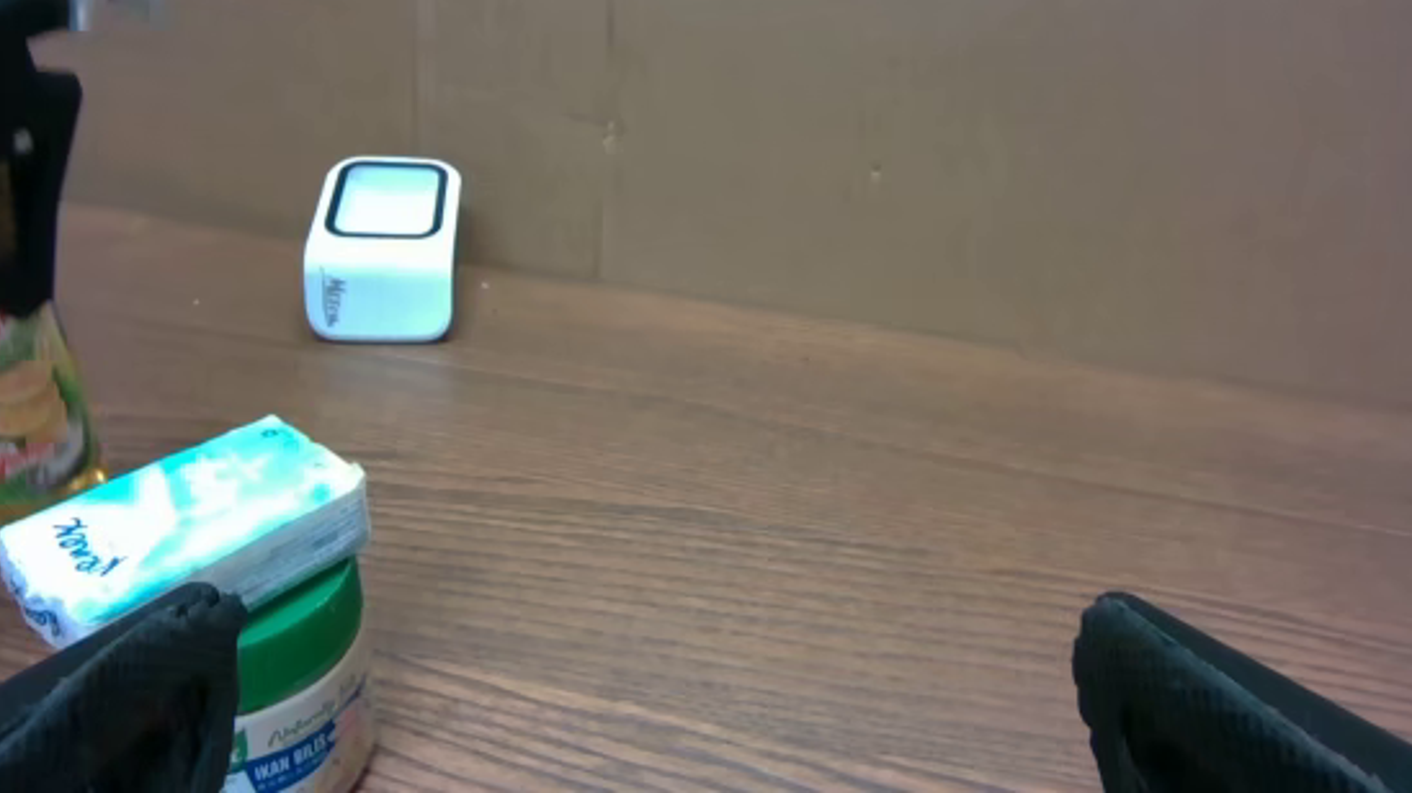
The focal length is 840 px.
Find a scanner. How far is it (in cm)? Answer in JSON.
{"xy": [385, 248], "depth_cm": 51.7}
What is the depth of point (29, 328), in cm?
27.7
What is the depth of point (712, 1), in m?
0.557
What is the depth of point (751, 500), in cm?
42.1
